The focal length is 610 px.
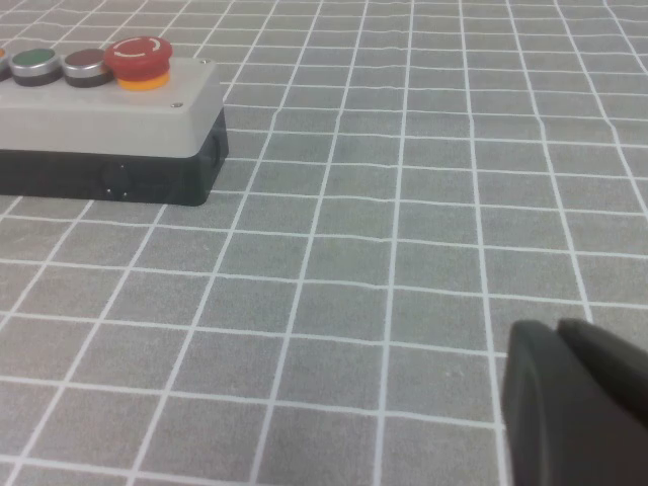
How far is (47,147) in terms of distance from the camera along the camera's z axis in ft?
1.207

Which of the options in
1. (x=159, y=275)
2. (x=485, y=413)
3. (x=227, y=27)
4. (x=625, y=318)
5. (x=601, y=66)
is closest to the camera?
(x=485, y=413)

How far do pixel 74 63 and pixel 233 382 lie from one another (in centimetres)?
21.5

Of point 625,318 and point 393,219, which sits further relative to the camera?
point 393,219

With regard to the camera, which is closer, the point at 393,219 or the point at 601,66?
the point at 393,219

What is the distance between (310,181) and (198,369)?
160 mm

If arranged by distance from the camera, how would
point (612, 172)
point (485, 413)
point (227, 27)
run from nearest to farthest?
1. point (485, 413)
2. point (612, 172)
3. point (227, 27)

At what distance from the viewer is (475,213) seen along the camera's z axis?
1.199 ft

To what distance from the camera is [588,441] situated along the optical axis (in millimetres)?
67

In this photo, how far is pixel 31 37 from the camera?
0.608 m

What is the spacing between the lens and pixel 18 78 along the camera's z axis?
365 mm

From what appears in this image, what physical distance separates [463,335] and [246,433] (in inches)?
4.40

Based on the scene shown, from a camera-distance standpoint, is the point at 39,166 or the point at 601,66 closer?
the point at 39,166

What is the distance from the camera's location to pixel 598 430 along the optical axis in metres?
0.070

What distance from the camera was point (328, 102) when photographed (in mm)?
480

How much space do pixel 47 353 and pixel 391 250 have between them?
184 millimetres

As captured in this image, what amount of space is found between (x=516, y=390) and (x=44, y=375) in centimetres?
24.0

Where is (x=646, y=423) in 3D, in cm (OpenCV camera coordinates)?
(4.0, 2.1, 7.4)

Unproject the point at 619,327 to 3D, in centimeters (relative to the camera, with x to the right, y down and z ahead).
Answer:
(14.4, 3.7, 29.4)

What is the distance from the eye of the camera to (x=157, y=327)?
30.4cm

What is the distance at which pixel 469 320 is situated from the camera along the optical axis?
300mm

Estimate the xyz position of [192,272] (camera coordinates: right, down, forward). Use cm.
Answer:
(-6.7, 1.3, 33.4)

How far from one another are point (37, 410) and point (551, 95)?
41.2 cm
